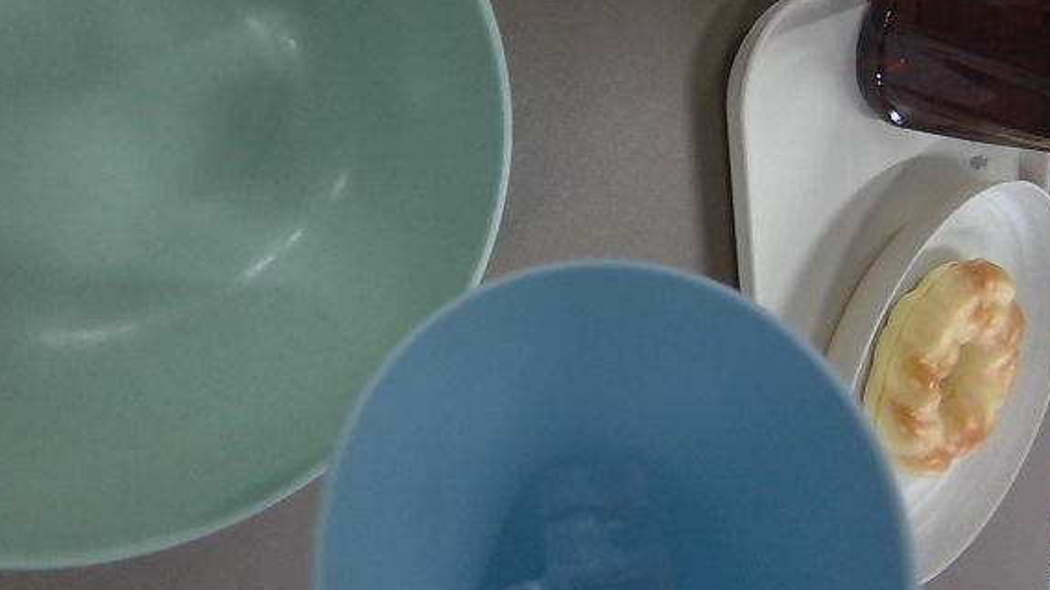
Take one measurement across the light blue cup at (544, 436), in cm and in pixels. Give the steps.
Actual size: about 8.2 cm
Endpoints: (346, 436), (871, 436)
Apparent size = 871 - 346 = 525 px
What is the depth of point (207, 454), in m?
0.167
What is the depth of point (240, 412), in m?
0.176
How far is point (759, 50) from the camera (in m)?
0.282
